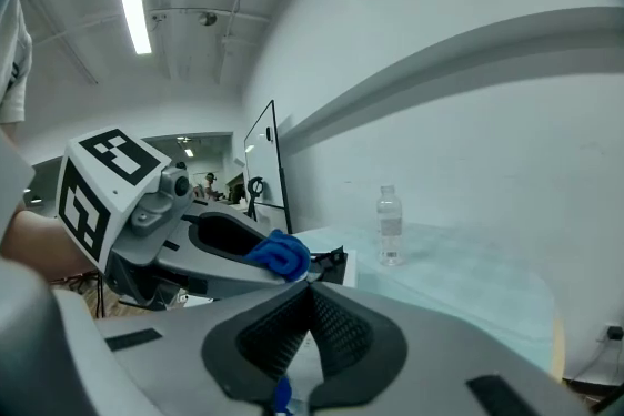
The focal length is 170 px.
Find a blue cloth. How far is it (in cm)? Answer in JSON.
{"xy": [282, 252], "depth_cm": 12.7}
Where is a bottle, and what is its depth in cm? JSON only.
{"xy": [388, 204], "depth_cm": 43.7}
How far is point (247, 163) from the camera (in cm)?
224.4
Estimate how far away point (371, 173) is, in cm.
96.3
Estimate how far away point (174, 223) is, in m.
0.110
